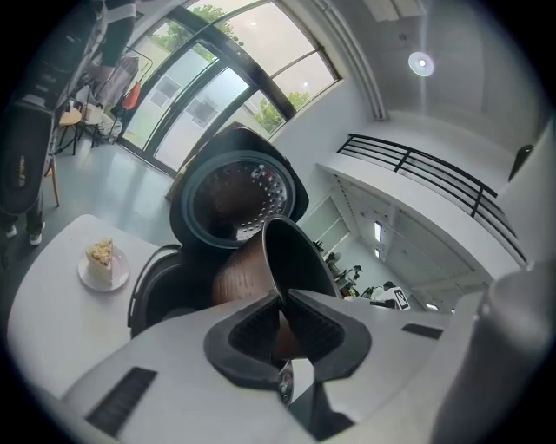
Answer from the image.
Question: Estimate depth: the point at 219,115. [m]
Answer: 1.90 m

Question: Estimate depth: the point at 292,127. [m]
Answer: 2.34 m

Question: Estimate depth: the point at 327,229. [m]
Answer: 4.93 m

